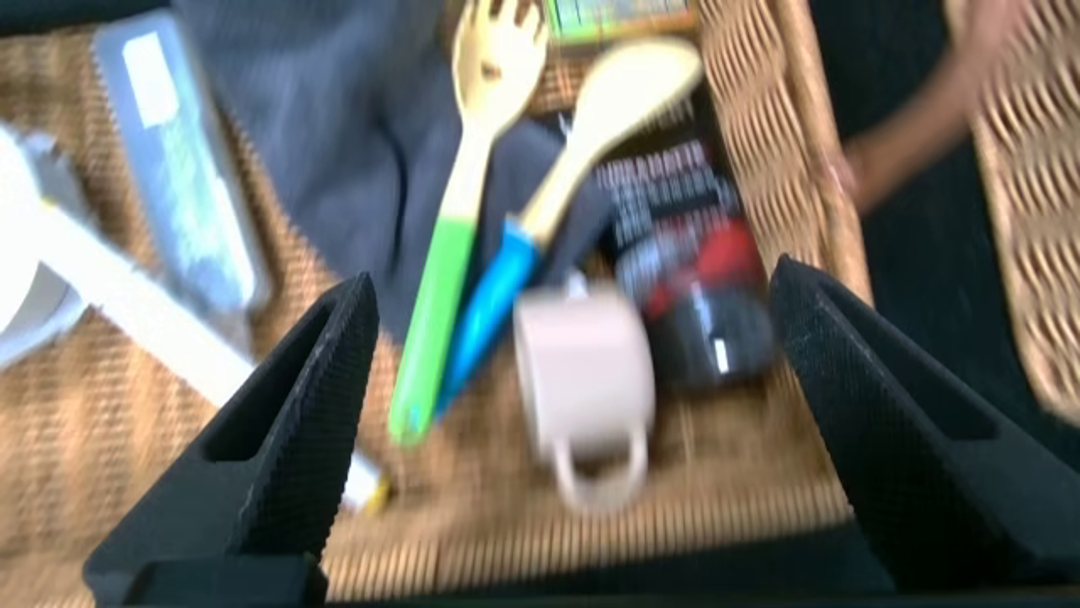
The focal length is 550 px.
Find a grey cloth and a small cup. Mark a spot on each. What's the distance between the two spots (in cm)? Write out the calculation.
Grey cloth: at (328, 68), depth ≈ 16.7 cm
Small cup: at (579, 335), depth ≈ 17.4 cm
Difference in the image plane ≈ 11.4 cm
Depth difference = 17.4 - 16.7 = 0.7 cm
Distance = √(difference in the image plane² + depth difference²) = √(11.4² + 0.7²) = 11.4 cm
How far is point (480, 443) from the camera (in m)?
0.22
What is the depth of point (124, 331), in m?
0.22
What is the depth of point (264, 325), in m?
0.22
